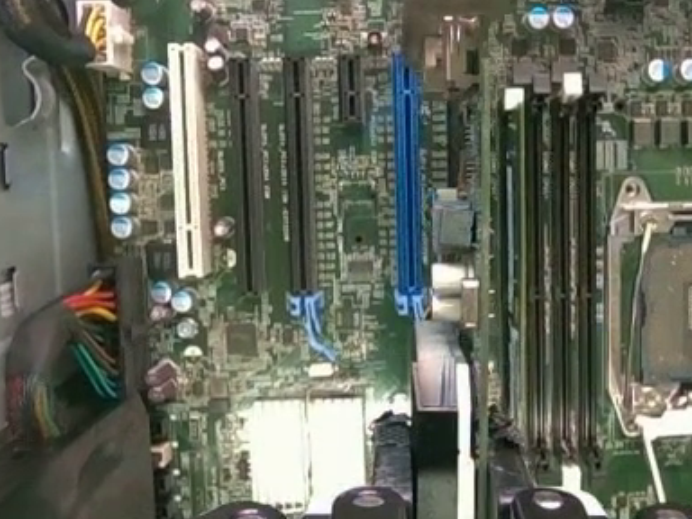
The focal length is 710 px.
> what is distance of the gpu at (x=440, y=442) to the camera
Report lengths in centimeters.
12.7cm or so.
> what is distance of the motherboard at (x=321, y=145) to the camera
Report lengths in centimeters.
27.3cm or so.
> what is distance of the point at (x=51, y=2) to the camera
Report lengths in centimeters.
25.6cm or so.
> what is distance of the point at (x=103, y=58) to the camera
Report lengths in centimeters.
25.1cm or so.
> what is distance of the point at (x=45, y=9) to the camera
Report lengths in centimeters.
22.6cm or so.
